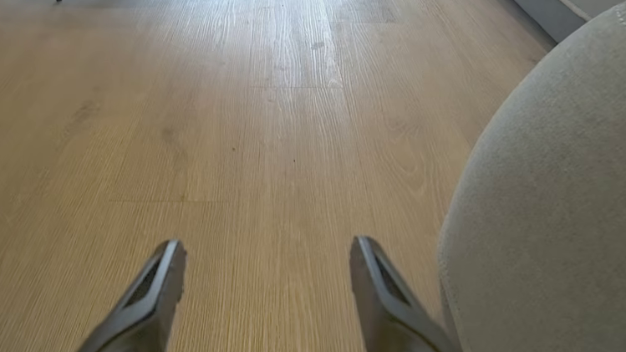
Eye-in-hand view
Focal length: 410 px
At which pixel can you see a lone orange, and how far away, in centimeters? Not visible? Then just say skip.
skip
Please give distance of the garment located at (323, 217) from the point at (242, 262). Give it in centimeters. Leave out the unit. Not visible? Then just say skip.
skip
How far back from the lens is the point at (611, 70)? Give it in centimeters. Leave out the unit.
21.2
